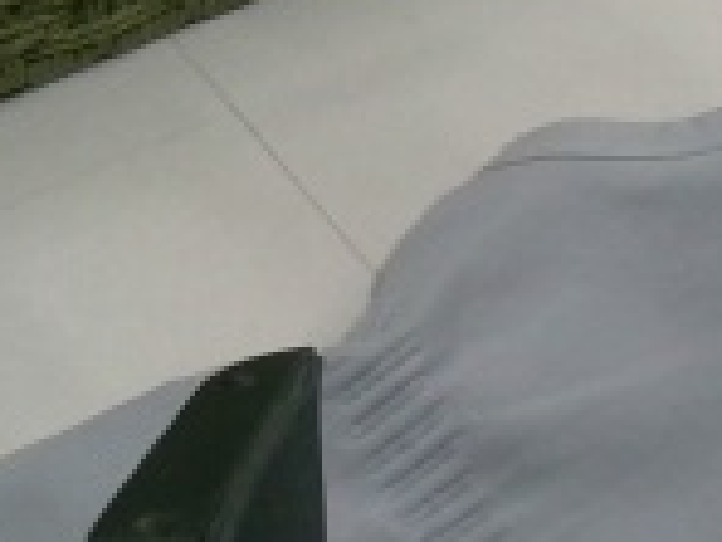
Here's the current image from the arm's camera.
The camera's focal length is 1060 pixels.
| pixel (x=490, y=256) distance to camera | 0.216 m |
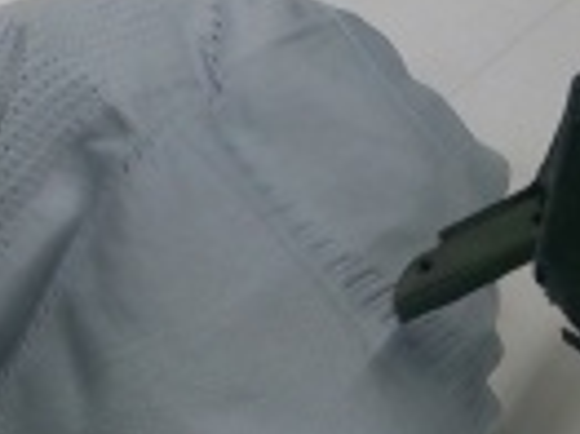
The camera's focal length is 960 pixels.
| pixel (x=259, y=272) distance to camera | 0.230 m |
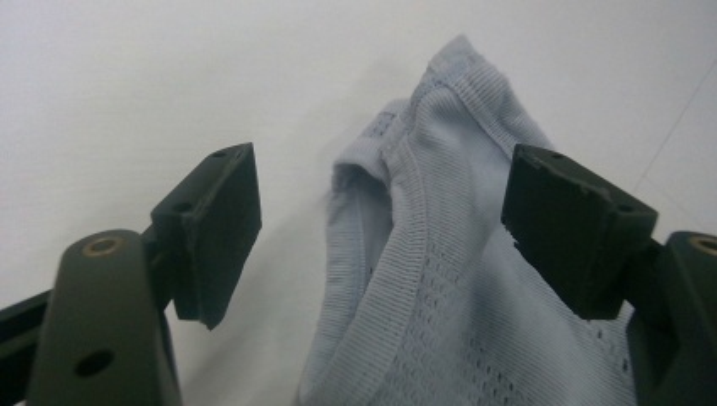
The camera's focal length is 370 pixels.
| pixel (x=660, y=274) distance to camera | 0.067 m |
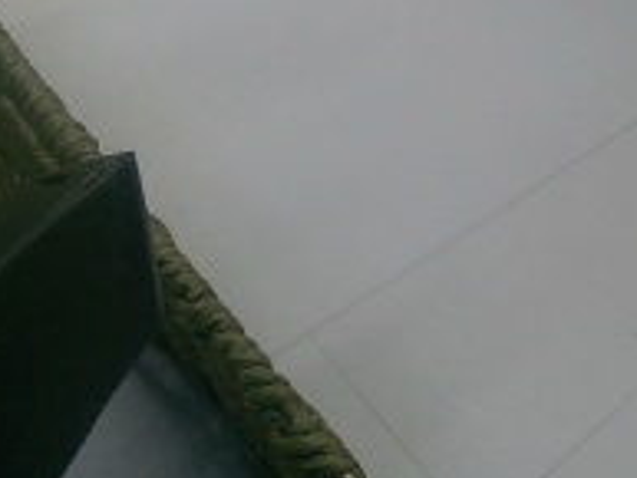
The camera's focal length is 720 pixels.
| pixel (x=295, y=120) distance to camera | 0.334 m |
